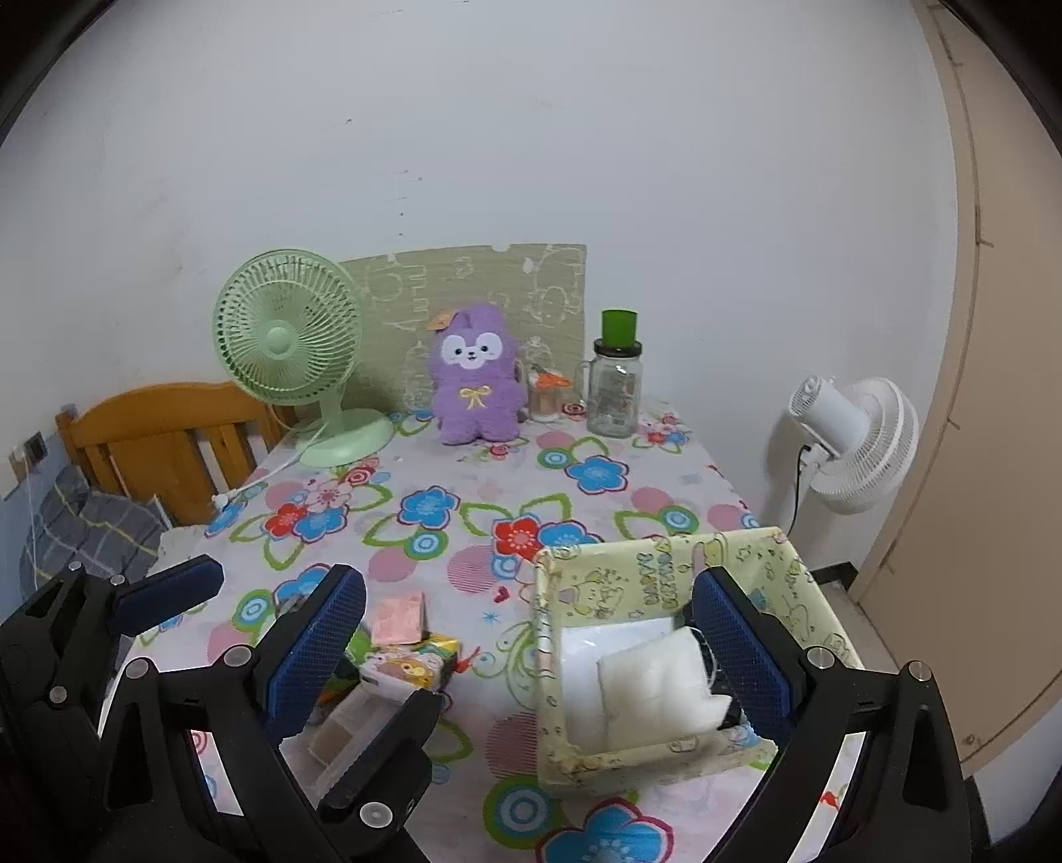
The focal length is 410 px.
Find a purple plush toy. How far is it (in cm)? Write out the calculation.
Location: (477, 399)
Opposite edges: (432, 377), (514, 370)
Size in the image = √((514 - 432)² + (377 - 370)²) = 82 px
Real size ≈ 12.7 cm
Distance = focal length · real size / size in the image = 410 · 12.7 / 82 = 63.5 cm
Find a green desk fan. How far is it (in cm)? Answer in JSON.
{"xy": [285, 313], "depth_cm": 41.8}
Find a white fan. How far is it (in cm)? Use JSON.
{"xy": [861, 427], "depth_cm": 58.2}
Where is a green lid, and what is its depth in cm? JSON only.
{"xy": [617, 322], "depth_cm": 54.7}
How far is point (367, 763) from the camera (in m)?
0.07
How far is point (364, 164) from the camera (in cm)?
51.1
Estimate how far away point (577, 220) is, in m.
0.59
